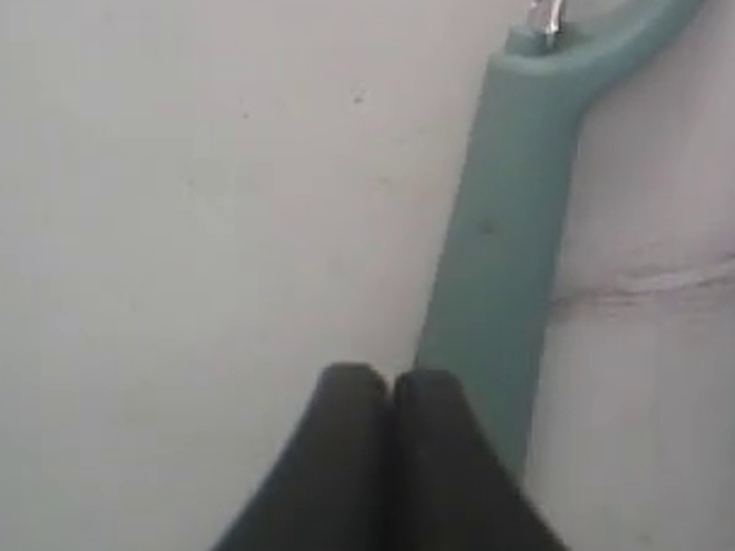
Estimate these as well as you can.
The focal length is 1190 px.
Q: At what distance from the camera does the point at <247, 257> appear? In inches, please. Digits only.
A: 8.2
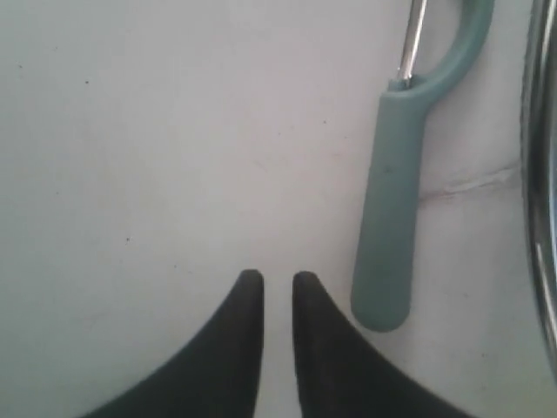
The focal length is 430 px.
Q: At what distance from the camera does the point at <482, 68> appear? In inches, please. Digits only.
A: 6.6
